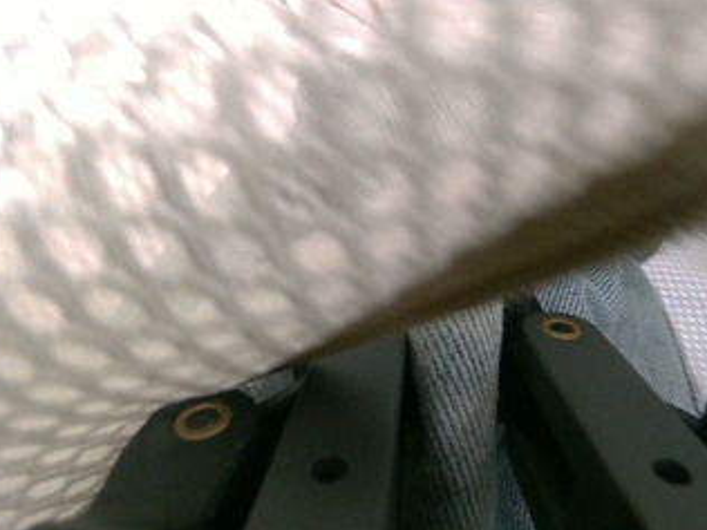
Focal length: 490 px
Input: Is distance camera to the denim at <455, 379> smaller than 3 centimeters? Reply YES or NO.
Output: NO.
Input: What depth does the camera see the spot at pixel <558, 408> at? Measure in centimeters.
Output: 6 centimeters.
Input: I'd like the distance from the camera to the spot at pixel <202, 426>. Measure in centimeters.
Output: 6 centimeters.
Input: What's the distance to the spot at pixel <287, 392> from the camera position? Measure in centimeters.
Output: 7 centimeters.
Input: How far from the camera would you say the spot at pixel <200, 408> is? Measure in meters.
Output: 0.07 meters.
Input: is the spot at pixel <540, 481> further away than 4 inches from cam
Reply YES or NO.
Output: NO.
